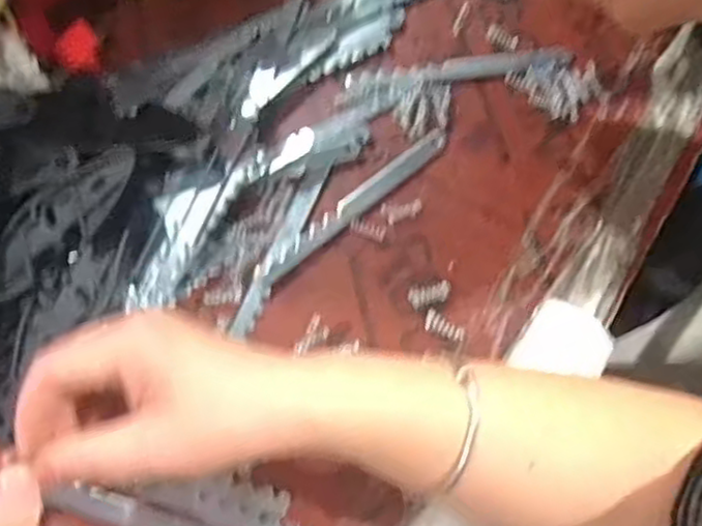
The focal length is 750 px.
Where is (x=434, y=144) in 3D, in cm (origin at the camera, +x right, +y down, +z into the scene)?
(5.2, -7.5, 46.7)

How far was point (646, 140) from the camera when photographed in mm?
467

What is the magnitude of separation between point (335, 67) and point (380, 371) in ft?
0.773

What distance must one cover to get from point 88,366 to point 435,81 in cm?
28.8

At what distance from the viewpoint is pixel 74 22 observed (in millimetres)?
503

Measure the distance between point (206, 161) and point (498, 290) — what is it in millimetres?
188

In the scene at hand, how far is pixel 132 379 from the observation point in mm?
309

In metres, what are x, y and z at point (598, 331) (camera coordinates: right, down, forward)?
(0.135, 0.037, 0.413)

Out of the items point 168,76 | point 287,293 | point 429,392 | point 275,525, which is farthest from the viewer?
point 168,76

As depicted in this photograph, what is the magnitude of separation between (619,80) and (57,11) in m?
0.383

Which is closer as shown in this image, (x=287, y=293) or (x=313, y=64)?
(x=287, y=293)

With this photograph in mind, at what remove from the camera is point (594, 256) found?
0.436m

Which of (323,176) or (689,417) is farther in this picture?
(323,176)

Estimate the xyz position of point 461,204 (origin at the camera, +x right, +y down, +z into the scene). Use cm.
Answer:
(6.6, -3.6, 45.3)

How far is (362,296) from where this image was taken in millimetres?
429

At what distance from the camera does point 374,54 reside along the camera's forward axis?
0.495 m

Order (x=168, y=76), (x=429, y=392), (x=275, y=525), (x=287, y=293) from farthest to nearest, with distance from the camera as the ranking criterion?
(x=168, y=76), (x=287, y=293), (x=275, y=525), (x=429, y=392)

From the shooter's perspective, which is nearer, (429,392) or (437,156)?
(429,392)

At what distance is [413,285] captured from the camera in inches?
17.04

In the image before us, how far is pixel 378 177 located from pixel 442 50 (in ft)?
0.353

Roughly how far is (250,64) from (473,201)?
0.171 m

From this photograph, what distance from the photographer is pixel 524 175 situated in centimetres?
45.9

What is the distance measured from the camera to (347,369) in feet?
1.104
